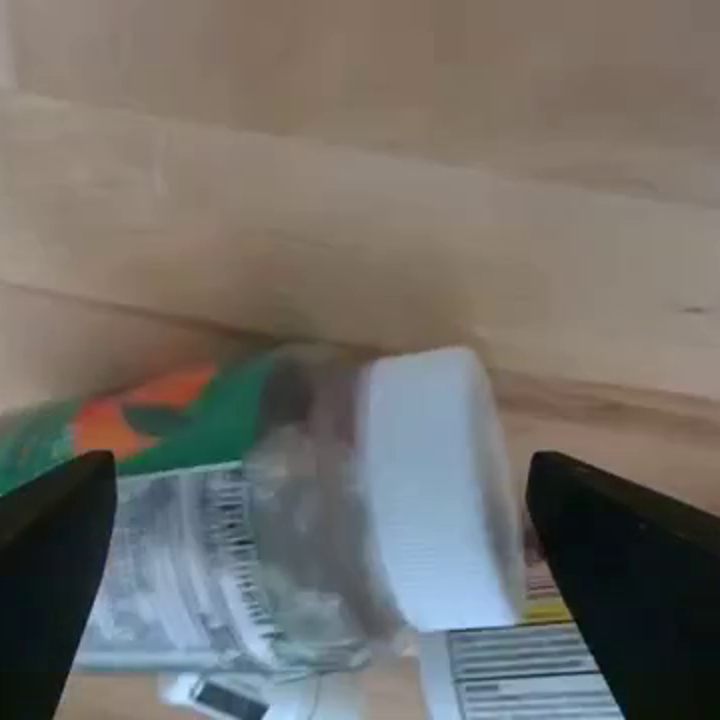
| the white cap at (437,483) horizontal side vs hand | right |
